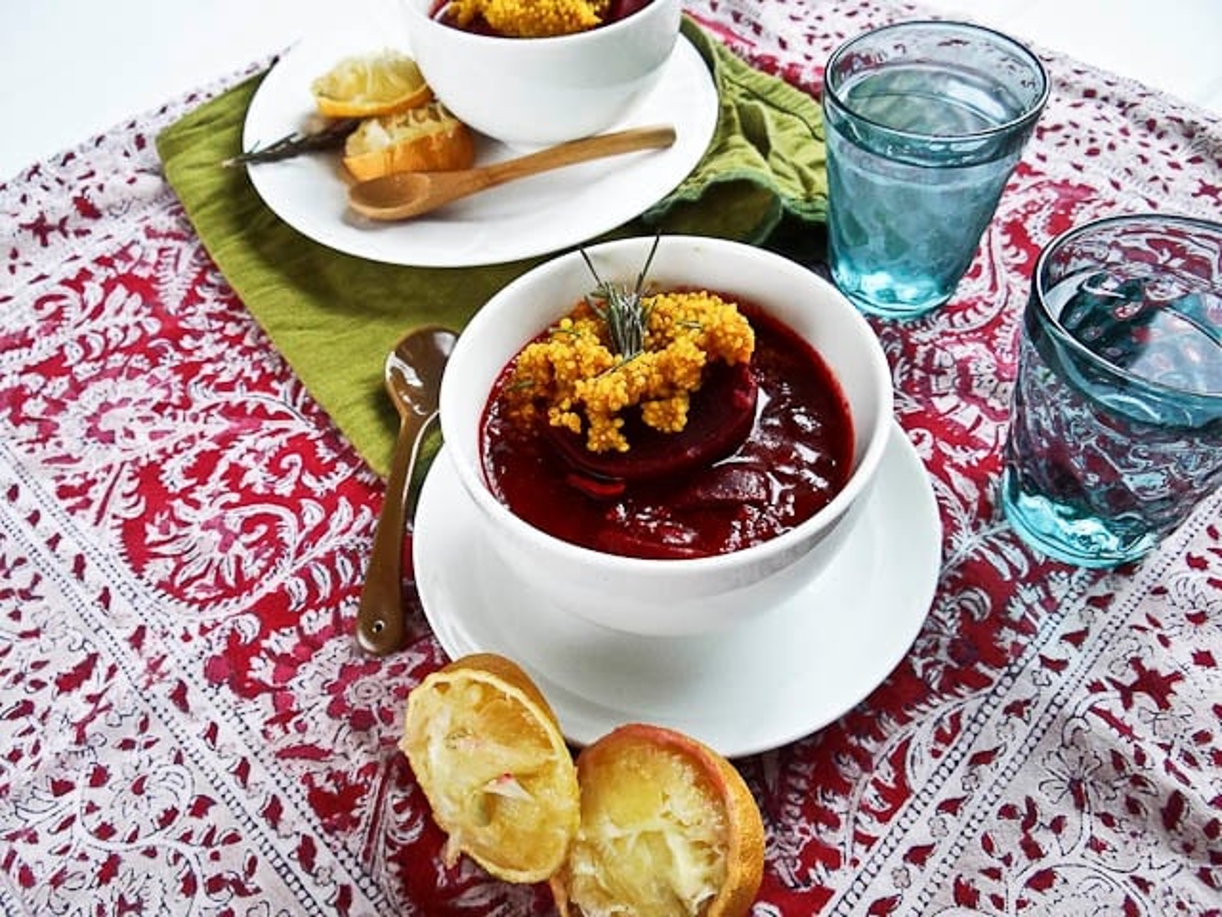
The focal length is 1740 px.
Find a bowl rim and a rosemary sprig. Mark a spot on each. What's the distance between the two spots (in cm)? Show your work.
Bowl rim: at (715, 560), depth ≈ 48.9 cm
Rosemary sprig: at (298, 144), depth ≈ 68.5 cm
Difference in the image plane ≈ 21.6 cm
Depth difference = 68.5 - 48.9 = 19.6 cm
Total distance = √(difference in the image plane² + depth difference²) = √(21.6² + 19.6²) = 29.2 cm
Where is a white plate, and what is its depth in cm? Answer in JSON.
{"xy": [705, 667], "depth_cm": 52.8}
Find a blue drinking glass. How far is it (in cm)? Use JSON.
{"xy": [919, 157], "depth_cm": 60.7}
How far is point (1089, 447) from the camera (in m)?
0.548
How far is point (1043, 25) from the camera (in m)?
0.848
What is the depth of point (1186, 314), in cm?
57.4
